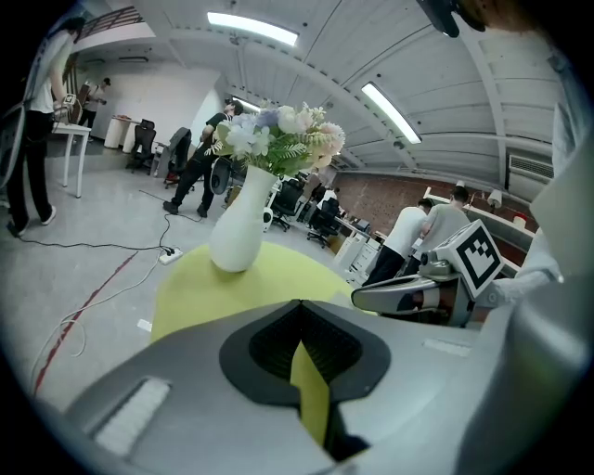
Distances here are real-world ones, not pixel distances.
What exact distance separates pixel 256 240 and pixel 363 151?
458.4 centimetres

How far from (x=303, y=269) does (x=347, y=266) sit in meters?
2.57

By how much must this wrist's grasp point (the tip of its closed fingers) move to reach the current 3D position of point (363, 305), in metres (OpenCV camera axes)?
(0.079, 0.041, 0.058)

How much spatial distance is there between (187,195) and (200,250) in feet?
9.09

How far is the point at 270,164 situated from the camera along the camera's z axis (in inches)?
8.17

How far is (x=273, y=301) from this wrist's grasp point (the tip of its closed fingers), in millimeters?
160

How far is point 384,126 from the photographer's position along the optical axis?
208.2 centimetres

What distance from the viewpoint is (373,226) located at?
3375mm

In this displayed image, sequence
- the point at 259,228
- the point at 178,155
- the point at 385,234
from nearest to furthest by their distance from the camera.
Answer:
the point at 259,228 < the point at 178,155 < the point at 385,234

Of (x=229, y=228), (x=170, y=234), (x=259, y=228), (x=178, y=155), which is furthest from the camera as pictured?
(x=178, y=155)

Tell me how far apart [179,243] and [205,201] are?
0.91m

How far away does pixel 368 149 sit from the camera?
10.999 ft

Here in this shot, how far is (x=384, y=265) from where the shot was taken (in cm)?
163.1

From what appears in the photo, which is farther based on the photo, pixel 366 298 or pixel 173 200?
pixel 173 200

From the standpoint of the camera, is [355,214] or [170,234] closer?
[170,234]

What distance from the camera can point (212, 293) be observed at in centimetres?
19.2

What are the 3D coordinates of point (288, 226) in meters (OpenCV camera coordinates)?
(-0.249, -0.206, 3.286)

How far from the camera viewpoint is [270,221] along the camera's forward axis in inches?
92.02

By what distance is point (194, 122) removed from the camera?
7.848ft

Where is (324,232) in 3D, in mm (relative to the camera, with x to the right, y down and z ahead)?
(601, -75, 3259)

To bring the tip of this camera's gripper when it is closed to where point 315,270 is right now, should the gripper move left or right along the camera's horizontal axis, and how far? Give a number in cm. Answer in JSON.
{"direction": "right", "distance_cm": 4.5}

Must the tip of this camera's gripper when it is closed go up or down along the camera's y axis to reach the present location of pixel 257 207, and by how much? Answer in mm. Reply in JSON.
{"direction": "up", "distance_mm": 103}

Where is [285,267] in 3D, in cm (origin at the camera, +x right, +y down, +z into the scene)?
(-3.7, 8.9, 38.1)

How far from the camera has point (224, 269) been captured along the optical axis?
0.24 m

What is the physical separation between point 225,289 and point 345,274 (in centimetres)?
248.7

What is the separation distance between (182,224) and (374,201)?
4.20 m
